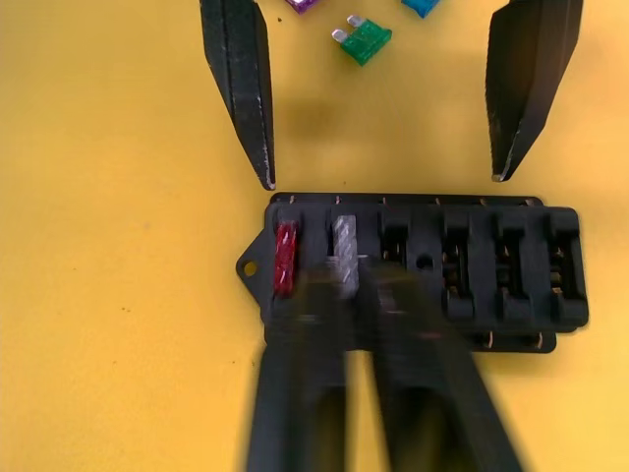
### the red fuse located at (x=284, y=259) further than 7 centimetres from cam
Yes

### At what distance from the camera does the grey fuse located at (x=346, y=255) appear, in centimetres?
10

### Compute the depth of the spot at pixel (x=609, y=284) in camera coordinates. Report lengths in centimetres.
13

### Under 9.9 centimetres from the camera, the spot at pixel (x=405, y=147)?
No

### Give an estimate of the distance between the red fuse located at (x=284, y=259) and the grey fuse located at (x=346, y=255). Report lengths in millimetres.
17

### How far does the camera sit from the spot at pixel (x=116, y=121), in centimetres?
14

